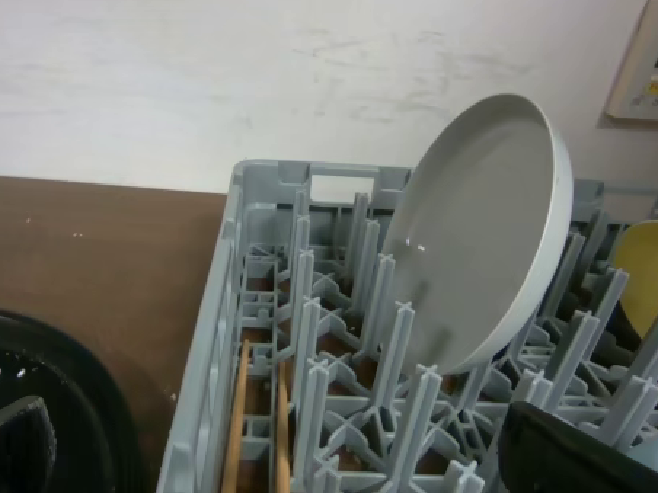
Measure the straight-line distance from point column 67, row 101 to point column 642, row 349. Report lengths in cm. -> About 62.7 cm, straight-line.
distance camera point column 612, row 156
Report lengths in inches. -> 24.8 in, roughly.
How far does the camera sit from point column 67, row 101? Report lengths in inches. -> About 22.0 in from the camera.
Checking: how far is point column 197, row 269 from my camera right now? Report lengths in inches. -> About 18.1 in.
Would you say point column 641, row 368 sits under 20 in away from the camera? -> Yes
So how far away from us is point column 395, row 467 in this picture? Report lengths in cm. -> 25.4 cm.
